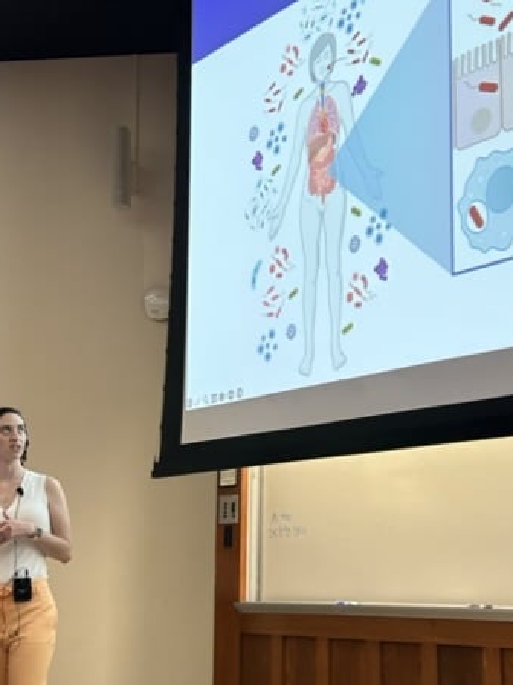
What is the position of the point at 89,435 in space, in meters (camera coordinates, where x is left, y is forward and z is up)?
(0.81, 5.51, -0.45)

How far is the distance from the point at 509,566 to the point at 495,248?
4.77 ft

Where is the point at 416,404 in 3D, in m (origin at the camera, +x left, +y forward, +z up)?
(-0.39, 2.70, -0.15)

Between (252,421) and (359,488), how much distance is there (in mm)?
1178

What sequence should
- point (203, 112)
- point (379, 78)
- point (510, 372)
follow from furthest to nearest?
point (203, 112) > point (379, 78) > point (510, 372)

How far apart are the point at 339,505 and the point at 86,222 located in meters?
2.24

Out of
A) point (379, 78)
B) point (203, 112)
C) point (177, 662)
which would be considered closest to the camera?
point (379, 78)

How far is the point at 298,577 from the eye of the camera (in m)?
4.46

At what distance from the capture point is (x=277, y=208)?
3274 millimetres

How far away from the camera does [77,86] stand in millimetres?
5909

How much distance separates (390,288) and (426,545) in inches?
56.1

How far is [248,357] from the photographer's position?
10.7ft

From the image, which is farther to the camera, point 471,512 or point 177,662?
point 177,662

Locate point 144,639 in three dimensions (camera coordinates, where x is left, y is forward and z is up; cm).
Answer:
(52, 526, -139)

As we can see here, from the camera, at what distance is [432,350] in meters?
2.69

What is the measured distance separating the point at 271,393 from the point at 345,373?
11.9 inches

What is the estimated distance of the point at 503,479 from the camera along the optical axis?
12.2 feet

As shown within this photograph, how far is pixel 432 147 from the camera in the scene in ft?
9.19

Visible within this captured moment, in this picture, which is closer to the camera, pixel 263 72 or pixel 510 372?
pixel 510 372

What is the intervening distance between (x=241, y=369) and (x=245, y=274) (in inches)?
11.4

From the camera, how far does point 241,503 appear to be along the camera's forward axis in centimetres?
467

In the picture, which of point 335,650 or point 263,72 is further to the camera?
point 335,650

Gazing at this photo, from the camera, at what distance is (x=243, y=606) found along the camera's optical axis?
4.61 metres
